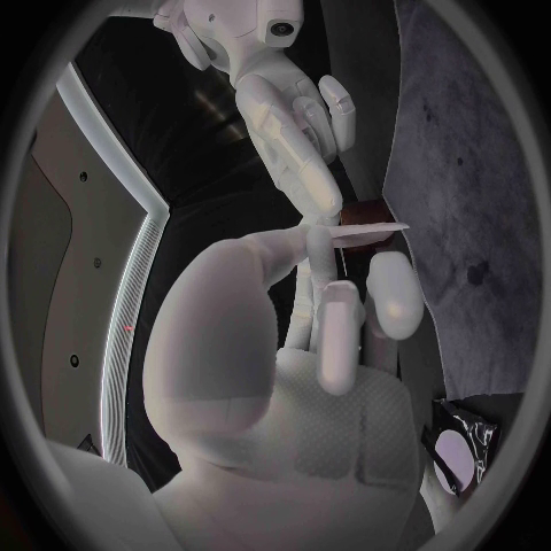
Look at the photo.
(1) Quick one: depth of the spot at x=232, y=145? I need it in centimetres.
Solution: 100.5 centimetres
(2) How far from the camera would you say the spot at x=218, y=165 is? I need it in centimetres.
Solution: 111.5 centimetres
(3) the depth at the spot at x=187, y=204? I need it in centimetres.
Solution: 128.9 centimetres
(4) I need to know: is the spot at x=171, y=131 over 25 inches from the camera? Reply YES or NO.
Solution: YES
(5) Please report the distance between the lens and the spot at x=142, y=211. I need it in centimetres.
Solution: 109.9 centimetres
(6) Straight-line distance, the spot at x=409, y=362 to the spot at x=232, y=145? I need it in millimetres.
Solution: 1362 millimetres
